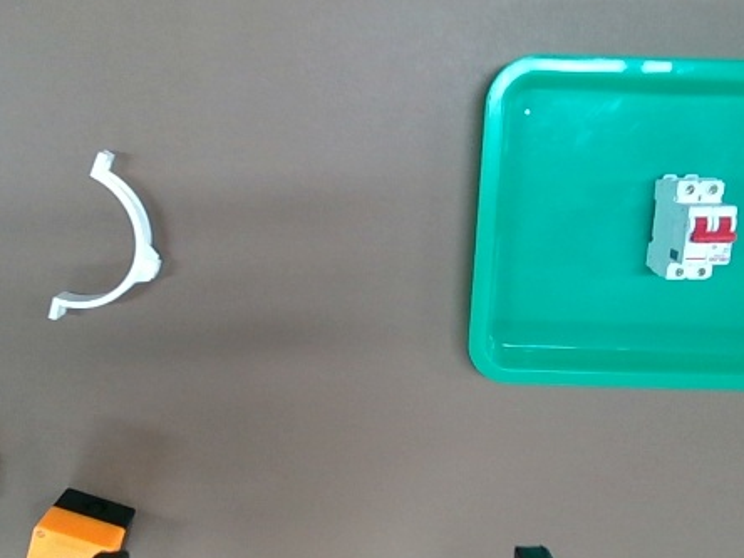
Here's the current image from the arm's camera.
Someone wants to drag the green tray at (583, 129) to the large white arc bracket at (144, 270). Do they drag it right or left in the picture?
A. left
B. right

A.

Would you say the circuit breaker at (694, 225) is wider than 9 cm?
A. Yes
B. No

B.

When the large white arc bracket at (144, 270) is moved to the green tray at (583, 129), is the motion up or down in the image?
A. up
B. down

A.

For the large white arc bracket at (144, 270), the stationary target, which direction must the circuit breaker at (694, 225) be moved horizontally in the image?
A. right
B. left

B.

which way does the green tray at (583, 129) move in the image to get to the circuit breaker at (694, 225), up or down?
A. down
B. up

A.

